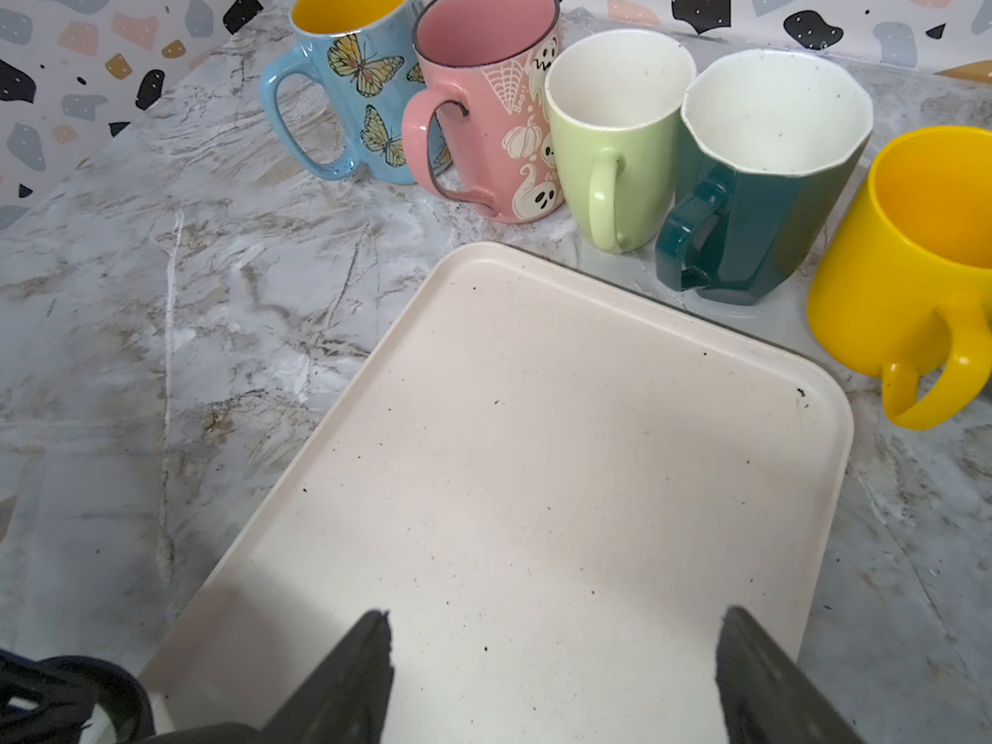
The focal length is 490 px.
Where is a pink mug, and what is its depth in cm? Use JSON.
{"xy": [486, 38], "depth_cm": 32.0}
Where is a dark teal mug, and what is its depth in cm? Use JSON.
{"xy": [775, 111], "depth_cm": 25.7}
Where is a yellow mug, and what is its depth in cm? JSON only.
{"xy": [968, 213], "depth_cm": 24.3}
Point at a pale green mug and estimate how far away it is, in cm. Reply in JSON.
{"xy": [620, 77], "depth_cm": 29.7}
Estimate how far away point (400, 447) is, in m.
0.290
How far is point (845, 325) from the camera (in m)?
0.256
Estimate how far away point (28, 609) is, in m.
0.275
